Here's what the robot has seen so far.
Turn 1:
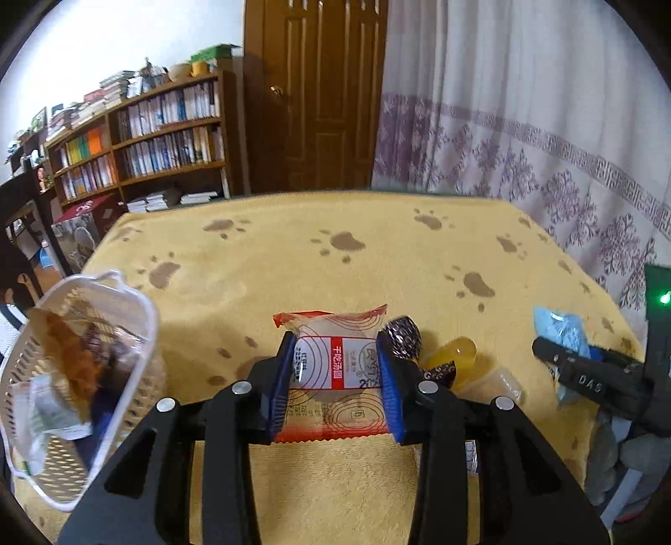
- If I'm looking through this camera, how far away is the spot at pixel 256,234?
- About 32.1 centimeters from the camera.
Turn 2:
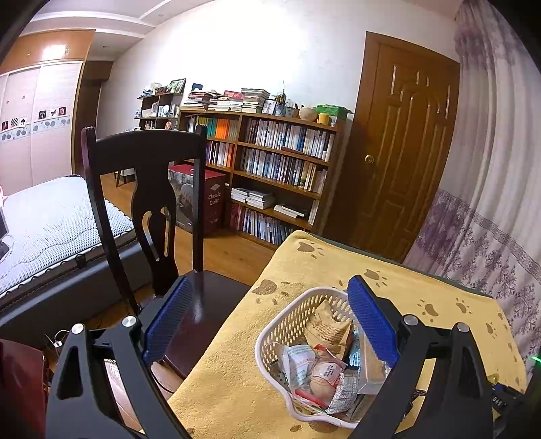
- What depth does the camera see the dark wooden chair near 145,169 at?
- That's 48.1 centimeters.
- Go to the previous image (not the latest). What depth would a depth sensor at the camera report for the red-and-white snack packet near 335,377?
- Maybe 9.8 centimeters.
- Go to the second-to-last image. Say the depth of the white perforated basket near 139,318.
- Depth: 14.2 centimeters.
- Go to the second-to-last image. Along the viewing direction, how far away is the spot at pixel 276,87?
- Its depth is about 118.5 centimeters.
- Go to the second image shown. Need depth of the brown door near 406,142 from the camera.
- Its depth is about 128.0 centimeters.
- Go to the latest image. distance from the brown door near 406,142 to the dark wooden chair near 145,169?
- ~168.3 centimeters
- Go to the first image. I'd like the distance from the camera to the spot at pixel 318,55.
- It's about 108.2 centimeters away.
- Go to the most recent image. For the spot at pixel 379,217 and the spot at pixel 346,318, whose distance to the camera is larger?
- I think the spot at pixel 379,217.
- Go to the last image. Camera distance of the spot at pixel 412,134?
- 123.5 centimeters or so.
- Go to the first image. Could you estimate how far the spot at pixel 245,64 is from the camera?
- Approximately 105.9 centimeters.
